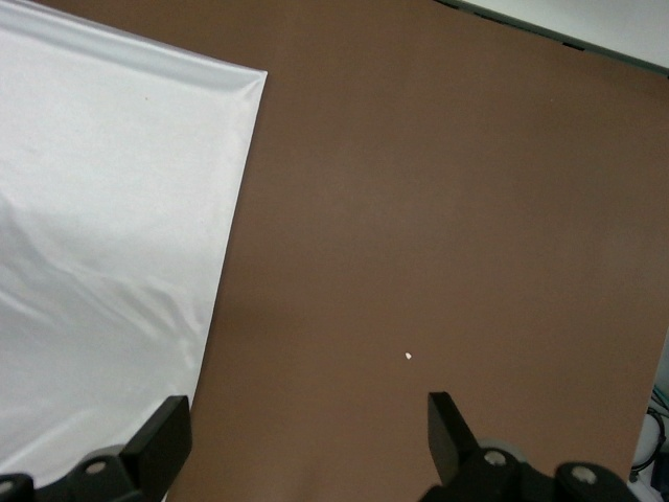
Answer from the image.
nearer the camera? pixel (50,170) or pixel (409,408)
Answer:
pixel (50,170)
Measure the straight-line distance from pixel (246,357) to pixel (355,144).
Answer:
approx. 13.7 in
How far off is pixel (208,116) from whoever took this picture?
Answer:
approx. 22.0 in
Pixel (355,144) is less than 10 in from camera, true?
Answer:
no
Are the camera and pixel (465,410) separated by more than 60 in?
Answer:
no
